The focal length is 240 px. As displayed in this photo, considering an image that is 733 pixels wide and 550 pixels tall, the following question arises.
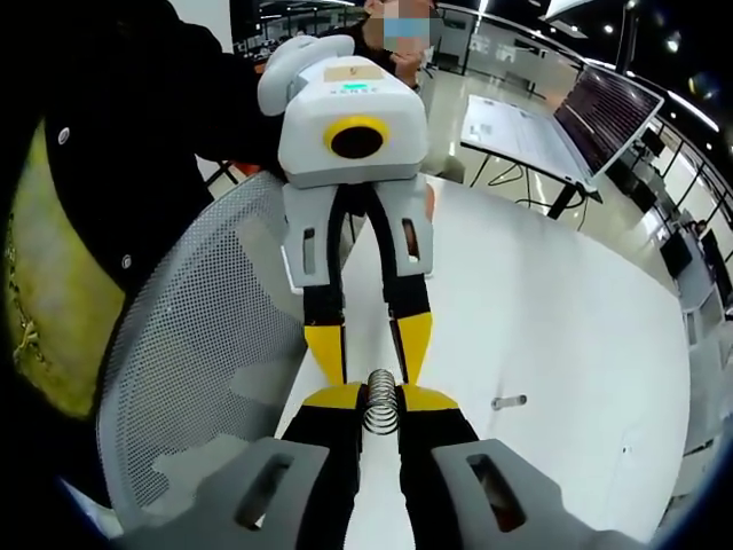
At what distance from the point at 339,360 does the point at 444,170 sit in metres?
0.728

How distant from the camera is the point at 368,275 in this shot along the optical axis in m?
0.339

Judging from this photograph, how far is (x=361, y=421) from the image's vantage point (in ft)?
0.284

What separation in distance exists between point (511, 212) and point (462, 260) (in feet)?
0.642

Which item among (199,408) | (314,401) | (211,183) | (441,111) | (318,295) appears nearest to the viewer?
(314,401)

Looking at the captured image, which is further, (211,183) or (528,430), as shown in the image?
(211,183)

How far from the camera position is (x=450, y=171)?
27.44 inches

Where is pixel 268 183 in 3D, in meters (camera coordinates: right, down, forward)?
(-0.110, -0.098, 0.217)

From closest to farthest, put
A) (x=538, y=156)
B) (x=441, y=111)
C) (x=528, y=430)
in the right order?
(x=528, y=430), (x=538, y=156), (x=441, y=111)

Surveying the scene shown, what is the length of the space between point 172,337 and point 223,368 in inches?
2.93

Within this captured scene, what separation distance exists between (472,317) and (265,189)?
0.298 meters

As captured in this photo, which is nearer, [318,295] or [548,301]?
[318,295]

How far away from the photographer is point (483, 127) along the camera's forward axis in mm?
351

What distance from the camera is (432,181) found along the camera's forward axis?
461 mm

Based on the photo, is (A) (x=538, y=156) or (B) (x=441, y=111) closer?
(A) (x=538, y=156)

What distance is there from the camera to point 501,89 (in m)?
3.129

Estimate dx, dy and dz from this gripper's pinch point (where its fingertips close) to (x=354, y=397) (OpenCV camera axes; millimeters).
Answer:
(-13, -13, -32)

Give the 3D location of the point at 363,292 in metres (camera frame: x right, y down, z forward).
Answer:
(-0.017, 0.017, 0.324)

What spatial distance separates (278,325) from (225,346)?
0.076 metres

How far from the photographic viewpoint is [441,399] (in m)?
0.089

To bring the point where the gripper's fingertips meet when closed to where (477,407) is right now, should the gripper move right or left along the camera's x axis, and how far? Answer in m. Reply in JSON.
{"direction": "right", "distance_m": 0.117}

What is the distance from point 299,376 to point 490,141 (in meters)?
0.447

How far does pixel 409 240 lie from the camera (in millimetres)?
143

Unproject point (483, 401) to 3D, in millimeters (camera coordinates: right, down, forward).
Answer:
(131, 149, 250)

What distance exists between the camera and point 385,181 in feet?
0.457

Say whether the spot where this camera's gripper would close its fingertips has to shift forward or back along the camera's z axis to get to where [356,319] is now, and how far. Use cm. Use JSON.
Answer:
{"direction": "forward", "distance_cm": 17.8}

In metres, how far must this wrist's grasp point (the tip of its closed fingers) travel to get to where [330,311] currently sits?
0.054
